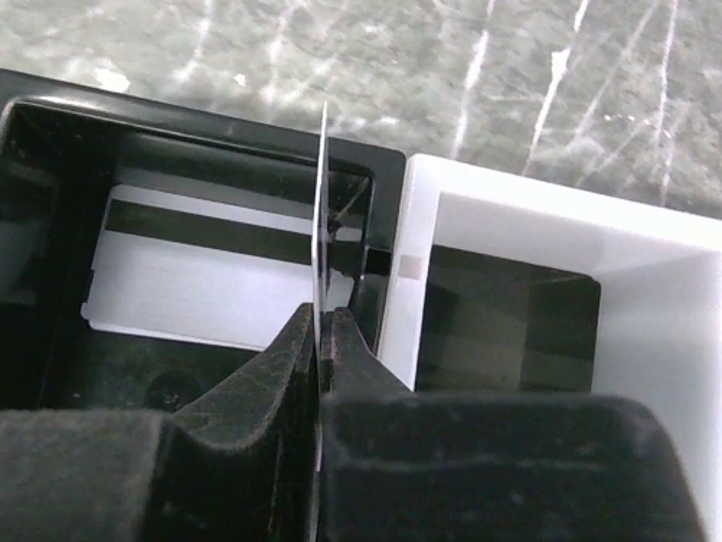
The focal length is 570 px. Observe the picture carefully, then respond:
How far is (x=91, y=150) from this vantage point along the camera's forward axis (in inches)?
7.02

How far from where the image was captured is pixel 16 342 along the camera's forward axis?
17.5 centimetres

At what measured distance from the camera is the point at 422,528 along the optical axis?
0.099 ft

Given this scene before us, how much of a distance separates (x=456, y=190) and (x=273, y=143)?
0.057 metres

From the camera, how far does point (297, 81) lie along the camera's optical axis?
0.247 meters

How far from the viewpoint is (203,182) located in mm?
200

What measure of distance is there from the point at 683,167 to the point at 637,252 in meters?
0.111

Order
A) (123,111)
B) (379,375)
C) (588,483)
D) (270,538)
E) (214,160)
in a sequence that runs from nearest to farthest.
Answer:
(588,483), (270,538), (379,375), (123,111), (214,160)

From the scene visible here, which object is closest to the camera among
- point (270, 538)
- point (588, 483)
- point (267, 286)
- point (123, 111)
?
point (588, 483)

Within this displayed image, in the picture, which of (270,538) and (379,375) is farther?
(379,375)

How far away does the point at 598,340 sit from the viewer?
0.251 m

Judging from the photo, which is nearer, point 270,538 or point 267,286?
point 270,538

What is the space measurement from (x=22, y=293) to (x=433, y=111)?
0.181 m

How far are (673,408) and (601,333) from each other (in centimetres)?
5.5

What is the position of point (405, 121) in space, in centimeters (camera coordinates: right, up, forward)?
(2.0, 6.8, 25.5)

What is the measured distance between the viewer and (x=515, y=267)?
0.246 metres

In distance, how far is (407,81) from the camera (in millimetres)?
258

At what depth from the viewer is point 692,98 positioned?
288mm

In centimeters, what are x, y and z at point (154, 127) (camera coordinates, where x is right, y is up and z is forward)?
(-5.8, 4.0, 15.6)

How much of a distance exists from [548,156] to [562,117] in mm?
22

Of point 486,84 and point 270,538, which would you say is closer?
point 270,538

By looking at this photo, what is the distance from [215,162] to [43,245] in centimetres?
6.3

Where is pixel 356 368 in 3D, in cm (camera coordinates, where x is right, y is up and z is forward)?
(-0.1, -1.7, 10.0)
